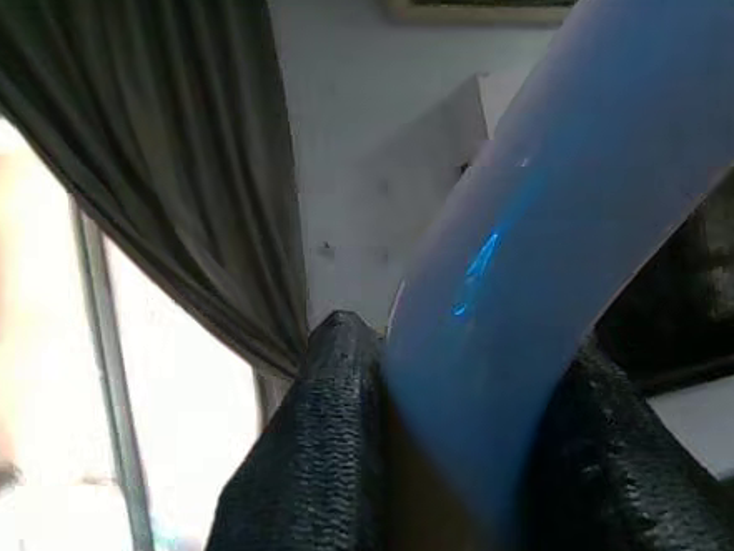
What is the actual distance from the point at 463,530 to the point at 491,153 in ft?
0.138

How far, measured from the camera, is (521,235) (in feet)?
0.226

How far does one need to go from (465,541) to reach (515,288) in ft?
0.098

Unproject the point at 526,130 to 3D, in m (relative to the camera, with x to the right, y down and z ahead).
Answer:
(0.017, -0.015, 0.070)

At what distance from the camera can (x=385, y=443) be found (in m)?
0.077

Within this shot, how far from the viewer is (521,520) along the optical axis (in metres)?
0.074

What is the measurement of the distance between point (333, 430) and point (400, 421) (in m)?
0.011

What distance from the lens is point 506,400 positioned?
7.1cm

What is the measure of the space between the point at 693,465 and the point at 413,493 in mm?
30

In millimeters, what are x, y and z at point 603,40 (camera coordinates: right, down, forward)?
(23, -23, 66)

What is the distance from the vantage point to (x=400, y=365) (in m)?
0.076

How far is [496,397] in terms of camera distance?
7.1 cm

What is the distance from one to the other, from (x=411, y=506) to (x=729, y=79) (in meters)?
0.055

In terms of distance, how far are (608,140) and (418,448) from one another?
0.125ft

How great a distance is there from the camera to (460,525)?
0.075 m

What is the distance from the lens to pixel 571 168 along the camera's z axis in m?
0.067

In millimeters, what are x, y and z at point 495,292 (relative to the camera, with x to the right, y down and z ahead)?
(13, 2, 70)

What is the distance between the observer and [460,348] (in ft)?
0.234
